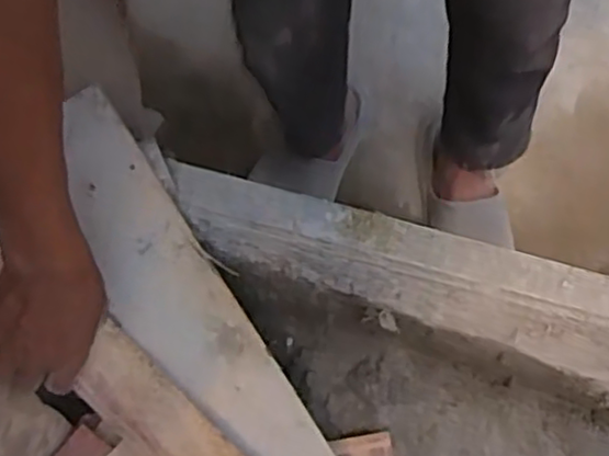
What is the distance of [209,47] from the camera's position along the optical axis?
3.704 feet

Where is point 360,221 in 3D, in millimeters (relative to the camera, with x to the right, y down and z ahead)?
(50, -5, 661)

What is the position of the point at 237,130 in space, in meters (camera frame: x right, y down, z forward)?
(-0.101, -0.147, 1.117)

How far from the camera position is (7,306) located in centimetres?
52.5

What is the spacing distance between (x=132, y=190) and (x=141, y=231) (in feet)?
0.124

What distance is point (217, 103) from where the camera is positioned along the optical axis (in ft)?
3.674

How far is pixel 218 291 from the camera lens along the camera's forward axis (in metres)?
0.675

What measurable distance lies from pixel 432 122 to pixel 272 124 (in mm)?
223

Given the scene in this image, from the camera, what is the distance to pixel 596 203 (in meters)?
1.025

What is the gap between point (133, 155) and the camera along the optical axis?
626 mm

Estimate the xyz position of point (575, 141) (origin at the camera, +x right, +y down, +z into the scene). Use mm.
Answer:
(391, -124, 1058)

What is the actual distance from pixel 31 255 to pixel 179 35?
0.686 metres

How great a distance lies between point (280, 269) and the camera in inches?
28.82

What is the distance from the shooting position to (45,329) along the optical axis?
1.752 ft

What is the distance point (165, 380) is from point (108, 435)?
0.076 m

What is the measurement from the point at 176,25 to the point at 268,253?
0.539 m

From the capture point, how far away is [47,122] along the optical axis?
1.383 ft
